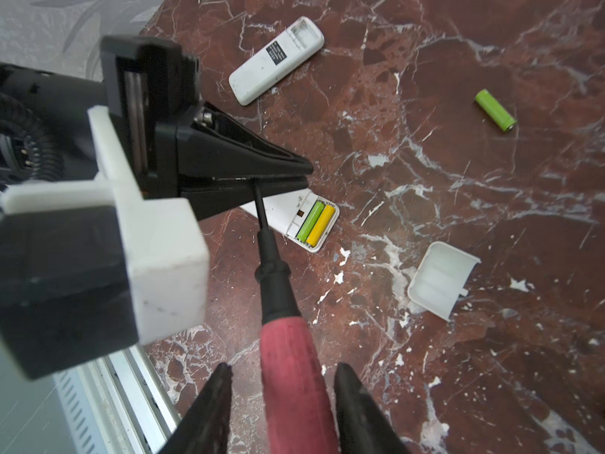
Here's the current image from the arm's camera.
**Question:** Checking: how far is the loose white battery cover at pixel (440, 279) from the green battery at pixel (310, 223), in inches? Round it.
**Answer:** Approx. 5 inches

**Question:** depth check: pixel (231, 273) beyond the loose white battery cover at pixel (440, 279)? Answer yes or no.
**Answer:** Yes

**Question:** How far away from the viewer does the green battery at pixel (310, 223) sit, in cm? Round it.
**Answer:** Approx. 27 centimetres

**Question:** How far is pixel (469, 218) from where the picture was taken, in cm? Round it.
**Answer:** Approx. 25 centimetres

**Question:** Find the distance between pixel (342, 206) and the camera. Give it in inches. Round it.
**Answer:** Approx. 11 inches

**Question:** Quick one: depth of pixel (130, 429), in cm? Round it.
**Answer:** Approx. 27 centimetres

